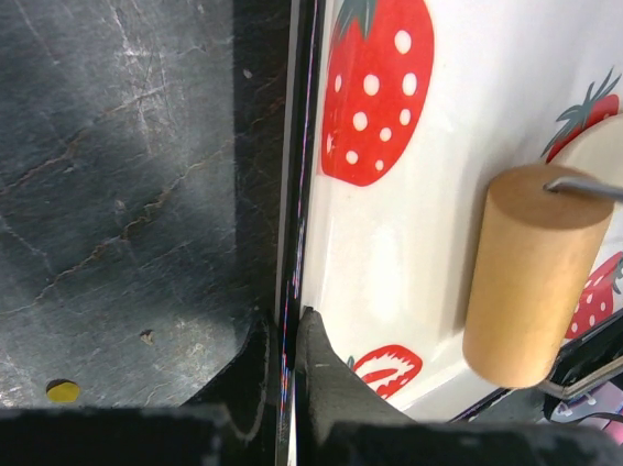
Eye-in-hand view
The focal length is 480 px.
Figure out whether the wooden roller @ (545, 226) lies left or right of the hand.
A) left
B) right
Answer:
B) right
The wooden roller @ (545, 226) — how far ahead of the fingertips along the approach axis, in centimetres?
Answer:
2.8 centimetres
